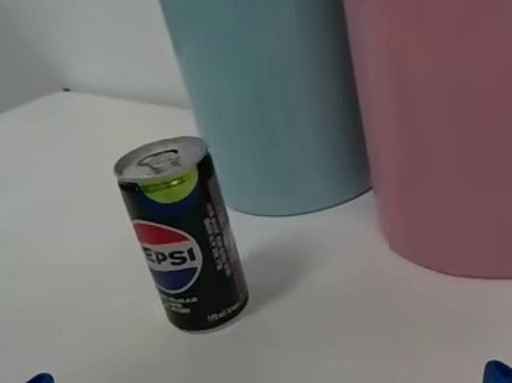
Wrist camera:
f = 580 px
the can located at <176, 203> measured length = 10.9 centimeters
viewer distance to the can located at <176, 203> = 29.2 centimeters
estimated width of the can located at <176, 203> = 4.8 centimeters
